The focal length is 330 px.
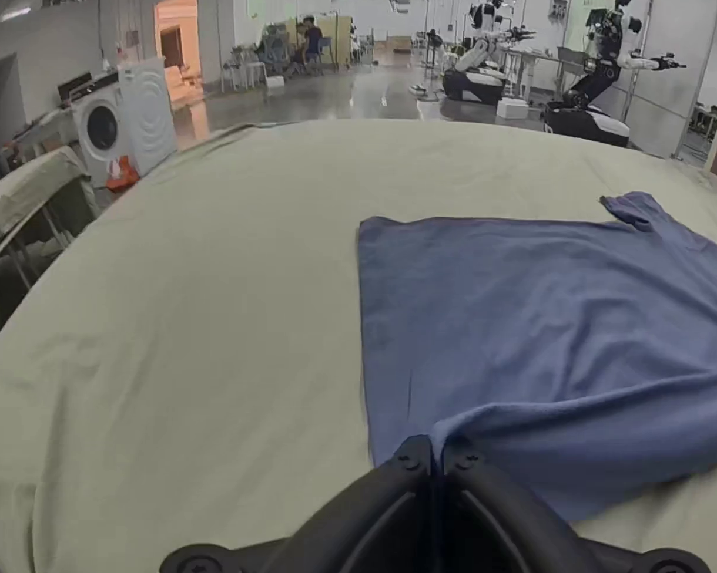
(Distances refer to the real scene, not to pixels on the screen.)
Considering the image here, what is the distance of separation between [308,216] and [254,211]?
100mm

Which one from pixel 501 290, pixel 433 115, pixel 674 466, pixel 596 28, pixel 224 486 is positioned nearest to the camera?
pixel 674 466

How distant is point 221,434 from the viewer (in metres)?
0.239

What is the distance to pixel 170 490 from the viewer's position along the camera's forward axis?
201 millimetres

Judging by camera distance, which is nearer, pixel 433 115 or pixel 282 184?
pixel 282 184

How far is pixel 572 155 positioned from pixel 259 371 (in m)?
0.887

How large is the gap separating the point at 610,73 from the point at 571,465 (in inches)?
117.69

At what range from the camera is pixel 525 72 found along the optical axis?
10.305 feet

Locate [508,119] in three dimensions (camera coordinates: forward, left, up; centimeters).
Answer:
(289.1, -143.9, 174.0)

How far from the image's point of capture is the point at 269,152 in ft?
2.476

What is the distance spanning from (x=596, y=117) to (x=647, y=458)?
279.7 cm

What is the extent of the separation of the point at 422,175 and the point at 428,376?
0.433 m

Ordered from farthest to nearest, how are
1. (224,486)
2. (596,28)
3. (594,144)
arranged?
1. (596,28)
2. (594,144)
3. (224,486)

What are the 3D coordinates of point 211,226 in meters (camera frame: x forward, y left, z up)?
(0.497, 0.233, 0.093)

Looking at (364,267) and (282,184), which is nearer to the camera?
(364,267)

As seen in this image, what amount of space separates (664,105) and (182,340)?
3.634 m

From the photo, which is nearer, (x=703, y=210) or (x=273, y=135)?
(x=703, y=210)

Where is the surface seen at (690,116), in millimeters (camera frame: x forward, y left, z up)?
(1524, -2594, 1486)

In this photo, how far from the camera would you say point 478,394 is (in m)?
0.245

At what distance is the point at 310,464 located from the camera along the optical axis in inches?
8.53

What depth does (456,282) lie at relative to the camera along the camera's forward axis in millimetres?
350

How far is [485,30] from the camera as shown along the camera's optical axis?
9.400 ft

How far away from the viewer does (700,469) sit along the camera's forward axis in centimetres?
14.0
